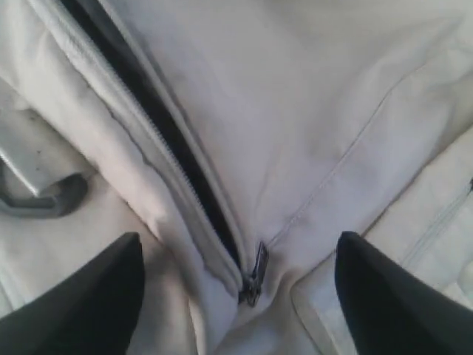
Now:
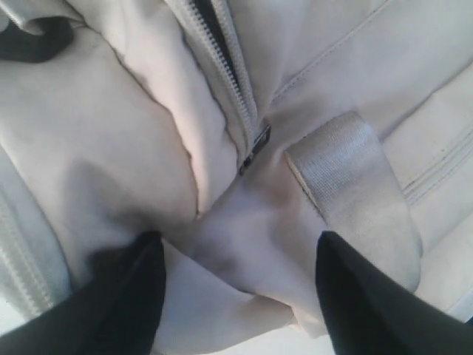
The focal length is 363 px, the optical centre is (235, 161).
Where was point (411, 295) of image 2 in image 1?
on the gripper
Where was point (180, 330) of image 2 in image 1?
out of view
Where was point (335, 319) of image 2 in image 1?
on the gripper
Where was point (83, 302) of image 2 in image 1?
on the gripper
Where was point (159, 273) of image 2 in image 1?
on the gripper
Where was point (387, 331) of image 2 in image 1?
on the gripper
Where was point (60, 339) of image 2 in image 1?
on the gripper
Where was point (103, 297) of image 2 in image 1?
on the gripper
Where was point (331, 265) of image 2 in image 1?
on the gripper
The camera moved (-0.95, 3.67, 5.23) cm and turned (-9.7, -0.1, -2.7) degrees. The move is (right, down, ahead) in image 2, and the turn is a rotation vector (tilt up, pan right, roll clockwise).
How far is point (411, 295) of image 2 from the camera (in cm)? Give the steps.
Match in image 1: it moves with the camera, so can't triangulate
Estimated depth ≈ 8.0 cm
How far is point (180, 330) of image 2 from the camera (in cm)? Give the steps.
Match in image 1: out of view, so can't triangulate
Estimated depth ≈ 11.8 cm
